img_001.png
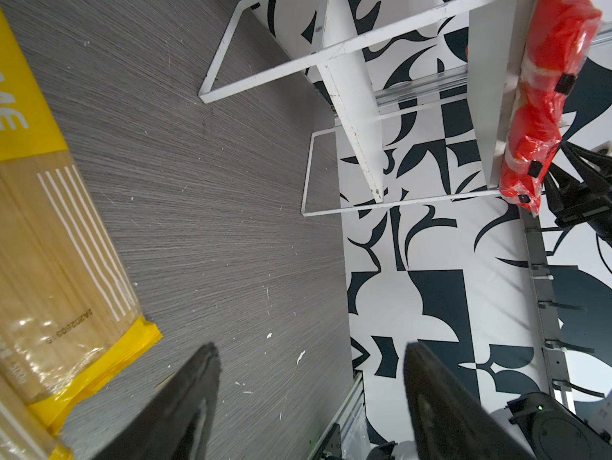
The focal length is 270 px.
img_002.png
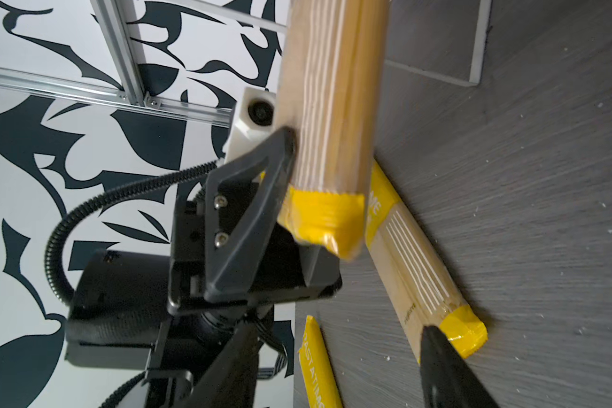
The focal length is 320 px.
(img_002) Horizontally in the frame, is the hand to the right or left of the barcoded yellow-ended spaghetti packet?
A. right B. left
B
